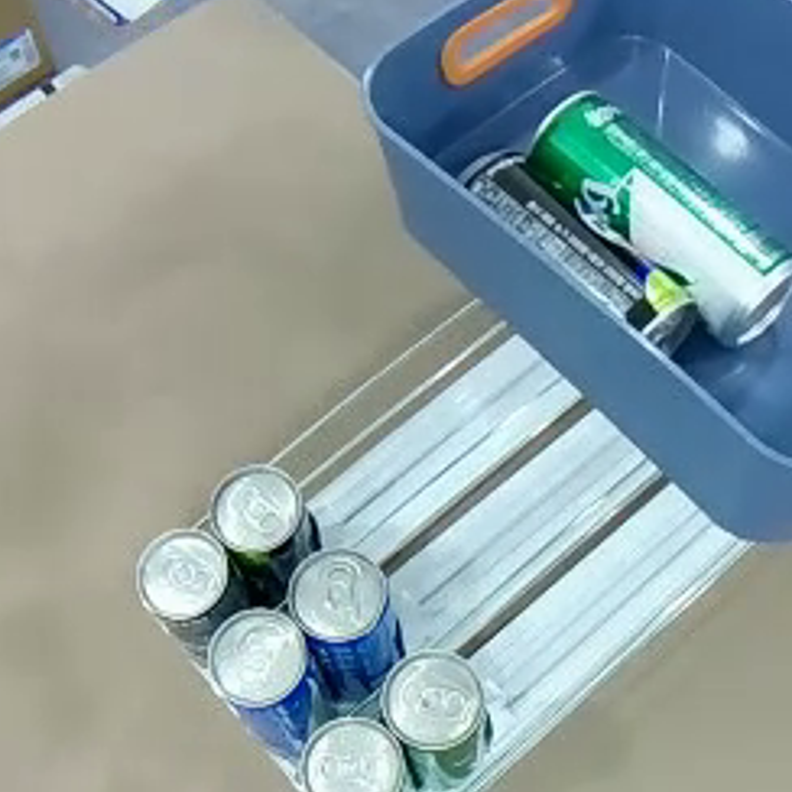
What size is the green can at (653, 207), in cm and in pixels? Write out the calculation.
Physical size ≈ 13.6 cm
Opposite edges: (549, 116), (776, 314)
Size in the image = √((776 - 549)² + (314 - 116)²) = 301 px
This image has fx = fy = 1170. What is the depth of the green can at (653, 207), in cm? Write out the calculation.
Depth = focal length · physical size / size in the image = 1170 · 13.6 / 301 = 52.9 cm
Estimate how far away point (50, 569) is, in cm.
74.4
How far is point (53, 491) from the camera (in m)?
0.763
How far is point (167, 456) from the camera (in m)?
0.775
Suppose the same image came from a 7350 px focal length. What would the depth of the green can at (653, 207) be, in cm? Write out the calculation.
Depth = focal length · physical size / size in the image = 7350 · 13.6 / 301 = 332.1 cm
